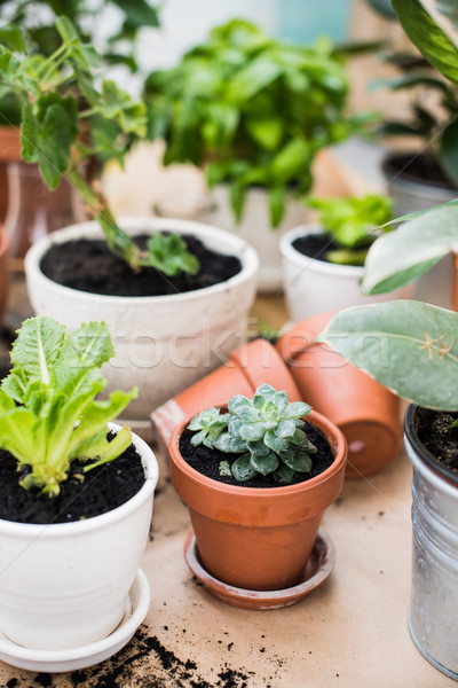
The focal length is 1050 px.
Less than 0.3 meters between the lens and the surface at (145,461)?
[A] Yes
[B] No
B

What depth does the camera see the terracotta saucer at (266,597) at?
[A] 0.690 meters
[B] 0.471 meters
A

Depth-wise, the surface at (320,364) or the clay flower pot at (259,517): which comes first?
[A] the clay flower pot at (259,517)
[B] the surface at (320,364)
A

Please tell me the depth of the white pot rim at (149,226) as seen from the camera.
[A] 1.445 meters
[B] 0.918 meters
B

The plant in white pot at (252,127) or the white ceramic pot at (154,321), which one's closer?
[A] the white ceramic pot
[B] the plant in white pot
A

